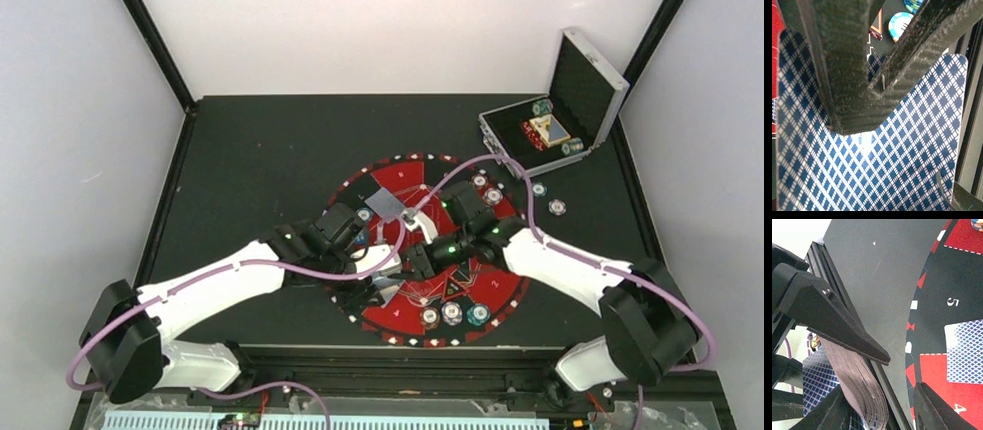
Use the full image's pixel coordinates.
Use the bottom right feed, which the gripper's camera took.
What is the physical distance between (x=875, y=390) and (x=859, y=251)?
35.3cm

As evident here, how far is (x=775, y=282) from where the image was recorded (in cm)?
8.6

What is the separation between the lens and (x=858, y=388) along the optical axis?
0.085m

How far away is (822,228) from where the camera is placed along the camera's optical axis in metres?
0.578

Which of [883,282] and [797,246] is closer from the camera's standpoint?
[883,282]

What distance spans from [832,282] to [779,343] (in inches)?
12.97

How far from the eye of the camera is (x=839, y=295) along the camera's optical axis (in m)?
0.421

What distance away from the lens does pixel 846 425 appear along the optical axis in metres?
0.083

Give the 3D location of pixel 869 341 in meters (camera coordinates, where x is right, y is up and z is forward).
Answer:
(-0.005, -0.011, 0.121)

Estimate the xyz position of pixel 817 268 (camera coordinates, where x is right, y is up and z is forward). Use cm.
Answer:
(-17.0, 16.1, 53.3)

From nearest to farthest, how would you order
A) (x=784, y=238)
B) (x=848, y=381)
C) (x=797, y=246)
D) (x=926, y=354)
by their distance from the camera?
1. (x=848, y=381)
2. (x=926, y=354)
3. (x=784, y=238)
4. (x=797, y=246)

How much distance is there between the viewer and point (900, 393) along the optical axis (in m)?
0.251

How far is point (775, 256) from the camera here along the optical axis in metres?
0.091

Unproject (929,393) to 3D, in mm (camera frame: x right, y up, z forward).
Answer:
(21, -28, 75)

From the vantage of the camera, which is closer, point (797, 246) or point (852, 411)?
point (852, 411)

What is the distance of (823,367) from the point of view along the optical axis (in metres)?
0.124

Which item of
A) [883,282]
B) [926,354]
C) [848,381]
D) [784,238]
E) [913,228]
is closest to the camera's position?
[848,381]

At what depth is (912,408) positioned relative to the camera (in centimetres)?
22.9

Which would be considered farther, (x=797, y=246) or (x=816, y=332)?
(x=797, y=246)

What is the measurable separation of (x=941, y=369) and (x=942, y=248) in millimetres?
149

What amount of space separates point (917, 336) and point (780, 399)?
0.572ft

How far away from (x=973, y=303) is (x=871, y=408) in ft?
0.532
